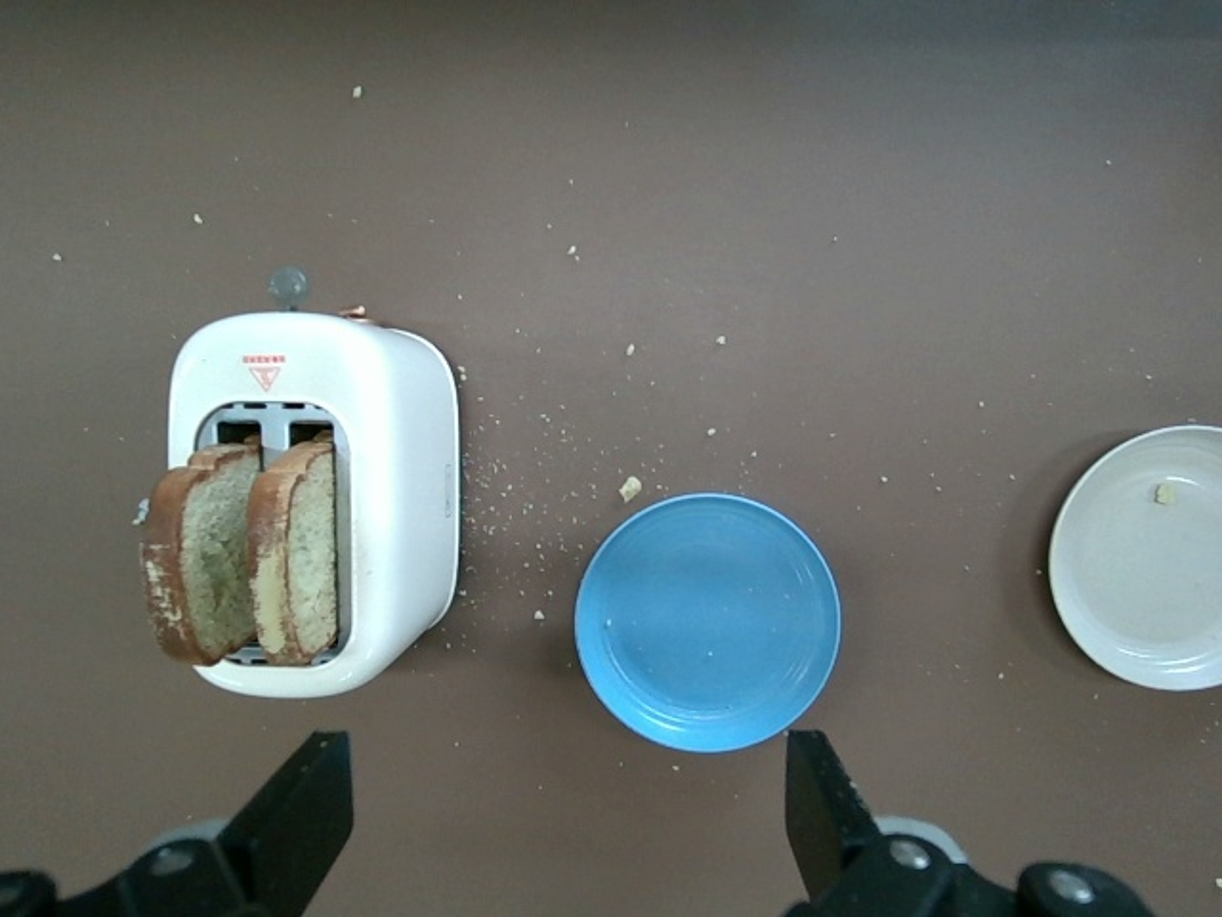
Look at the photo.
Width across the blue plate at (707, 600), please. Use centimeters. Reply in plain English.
The physical width of the blue plate at (707, 600) comes out to 19.6 cm.
